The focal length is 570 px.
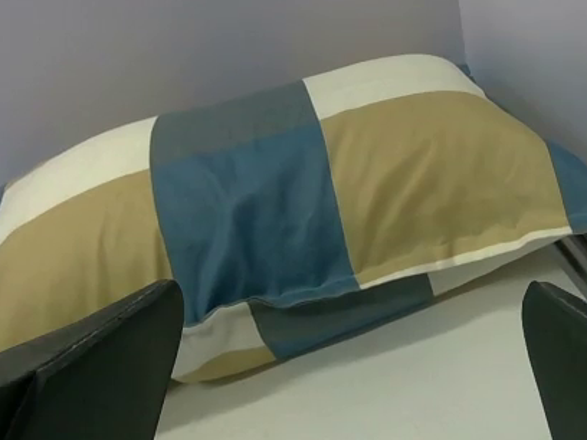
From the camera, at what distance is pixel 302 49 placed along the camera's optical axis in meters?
0.740

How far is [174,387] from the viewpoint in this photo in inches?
22.72

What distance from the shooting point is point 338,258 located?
485 mm

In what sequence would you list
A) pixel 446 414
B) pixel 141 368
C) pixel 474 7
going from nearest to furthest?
pixel 141 368
pixel 446 414
pixel 474 7

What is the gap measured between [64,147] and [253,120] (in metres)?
0.355

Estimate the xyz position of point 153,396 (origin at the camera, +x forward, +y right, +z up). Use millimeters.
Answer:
(134, -32, -41)

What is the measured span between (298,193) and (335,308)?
0.111 meters

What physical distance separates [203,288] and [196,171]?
0.106 m

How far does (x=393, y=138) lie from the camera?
1.600 feet

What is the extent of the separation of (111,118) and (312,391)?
461 mm

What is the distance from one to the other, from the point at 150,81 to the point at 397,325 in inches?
17.57

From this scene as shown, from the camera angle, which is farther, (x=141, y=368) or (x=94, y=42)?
(x=94, y=42)

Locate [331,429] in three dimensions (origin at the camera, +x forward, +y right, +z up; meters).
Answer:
(0.486, 0.033, -0.179)

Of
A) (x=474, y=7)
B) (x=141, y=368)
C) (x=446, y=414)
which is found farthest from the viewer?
(x=474, y=7)

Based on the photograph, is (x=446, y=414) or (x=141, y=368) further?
(x=446, y=414)

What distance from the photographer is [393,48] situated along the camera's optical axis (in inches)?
29.56

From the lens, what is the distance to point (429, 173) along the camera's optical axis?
1.554 ft

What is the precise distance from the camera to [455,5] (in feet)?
2.369

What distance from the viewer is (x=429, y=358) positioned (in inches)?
19.88

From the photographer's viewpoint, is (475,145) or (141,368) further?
(475,145)

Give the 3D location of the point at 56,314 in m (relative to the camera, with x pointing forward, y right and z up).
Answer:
(0.497, -0.197, -0.079)

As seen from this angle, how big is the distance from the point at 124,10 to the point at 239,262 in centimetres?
37.8

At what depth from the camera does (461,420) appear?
0.452 meters
